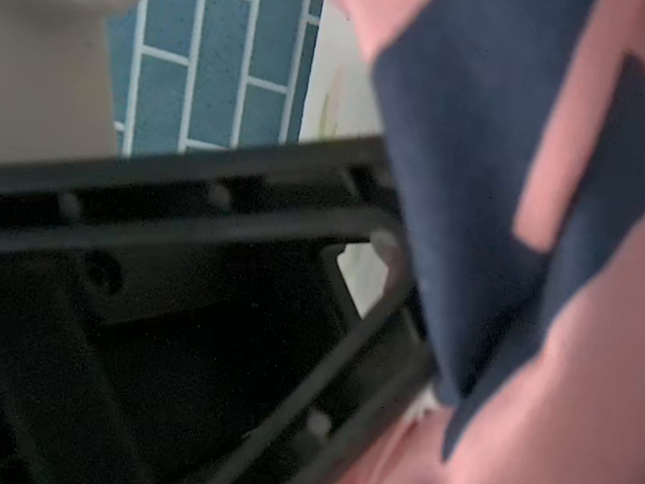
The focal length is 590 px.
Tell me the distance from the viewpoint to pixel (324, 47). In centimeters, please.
46.6 cm
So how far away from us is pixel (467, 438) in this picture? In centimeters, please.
6.4 cm
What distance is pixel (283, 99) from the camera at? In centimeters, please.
57.6 cm
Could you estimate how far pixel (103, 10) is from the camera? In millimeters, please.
120 mm
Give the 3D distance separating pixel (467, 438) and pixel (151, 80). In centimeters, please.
53.1 cm
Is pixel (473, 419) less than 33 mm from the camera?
nope
